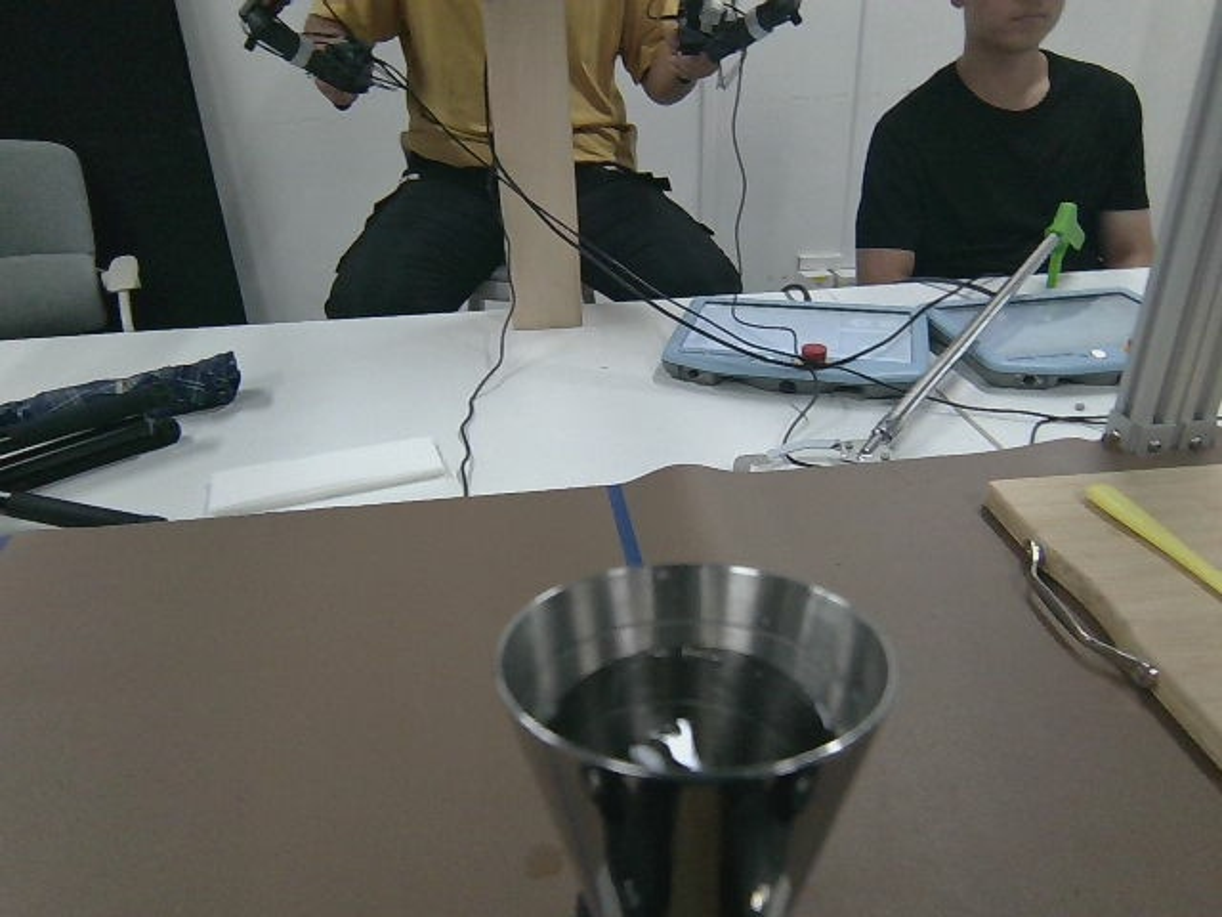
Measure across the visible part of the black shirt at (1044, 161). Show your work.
Physical size ≈ 44.8 cm
Edge pixels: (866, 173), (1143, 155)
Size in the image = √((1143 - 866)² + (173 - 155)²) = 278 px
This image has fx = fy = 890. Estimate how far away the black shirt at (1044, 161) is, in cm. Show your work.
Depth = focal length × physical size / size in the image = 890 × 44.8 / 278 = 143.4 cm
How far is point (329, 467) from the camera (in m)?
0.85
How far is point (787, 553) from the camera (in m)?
0.54
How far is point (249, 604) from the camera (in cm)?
50.7
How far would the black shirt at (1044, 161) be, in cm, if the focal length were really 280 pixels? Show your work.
Depth = focal length × physical size / size in the image = 280 × 44.8 / 278 = 45.1 cm
